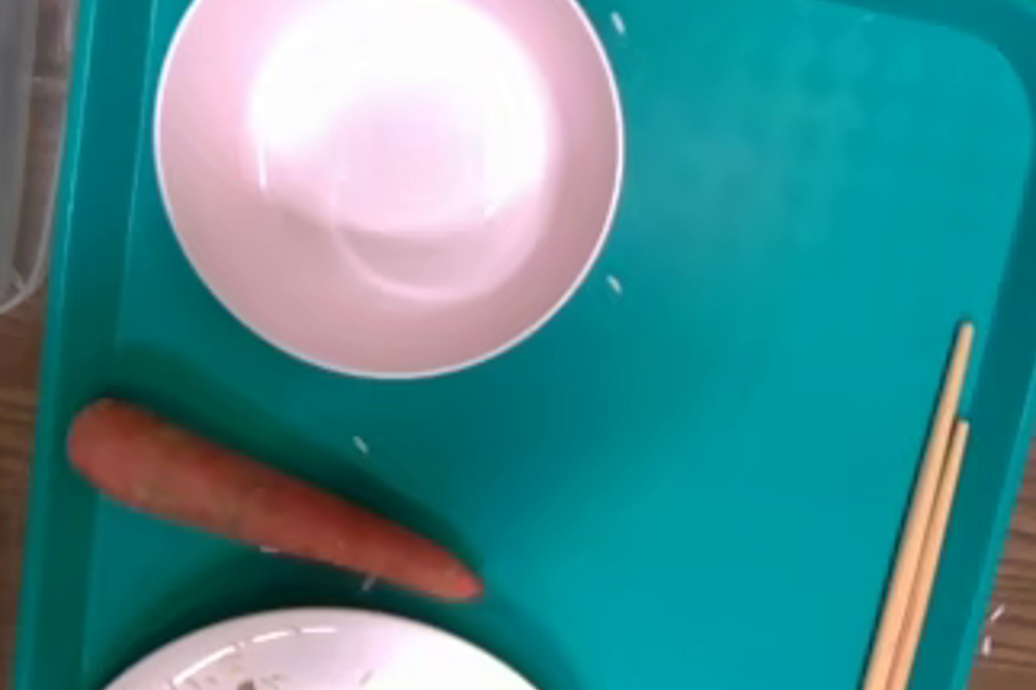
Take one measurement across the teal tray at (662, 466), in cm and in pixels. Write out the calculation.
Actual size ≈ 30.3 cm
Edge pixels: (53, 299), (1005, 524)
Size in the image = sqrt((1005 - 53)^2 + (524 - 299)^2) = 978 px
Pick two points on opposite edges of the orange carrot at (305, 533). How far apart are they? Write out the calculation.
Actual size ≈ 12.2 cm
Edge pixels: (71, 429), (452, 599)
Size in the image = sqrt((452 - 71)^2 + (599 - 429)^2) = 417 px
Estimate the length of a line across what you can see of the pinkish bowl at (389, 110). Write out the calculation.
Actual size ≈ 11.9 cm
Edge pixels: (155, 139), (620, 139)
Size in the image = 620 - 155 = 465 px
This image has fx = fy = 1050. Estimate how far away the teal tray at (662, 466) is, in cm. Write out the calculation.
Distance from the camera = focal length * actual size / size in the image = 1050 * 30.3 / 978 = 32.5 cm
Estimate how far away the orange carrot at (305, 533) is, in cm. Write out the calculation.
Distance from the camera = focal length * actual size / size in the image = 1050 * 12.2 / 417 = 30.7 cm
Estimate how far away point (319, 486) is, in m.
0.33
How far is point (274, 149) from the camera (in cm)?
30.3
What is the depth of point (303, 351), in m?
0.28
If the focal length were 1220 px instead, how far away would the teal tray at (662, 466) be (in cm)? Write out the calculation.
Distance from the camera = focal length * actual size / size in the image = 1220 * 30.3 / 978 = 37.8 cm
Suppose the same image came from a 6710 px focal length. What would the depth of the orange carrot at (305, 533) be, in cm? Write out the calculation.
Distance from the camera = focal length * actual size / size in the image = 6710 * 12.2 / 417 = 196.3 cm
